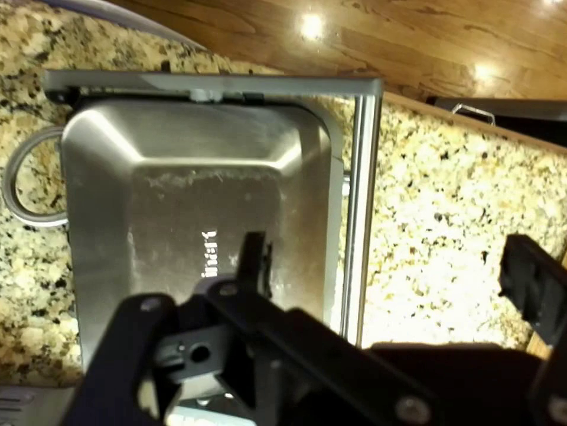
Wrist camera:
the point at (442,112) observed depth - 576 mm.
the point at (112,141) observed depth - 348 mm.
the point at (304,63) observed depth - 1528 mm.
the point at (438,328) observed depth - 605 mm.
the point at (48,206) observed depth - 495 mm.
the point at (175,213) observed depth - 353 mm.
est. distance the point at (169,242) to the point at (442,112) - 410 mm.
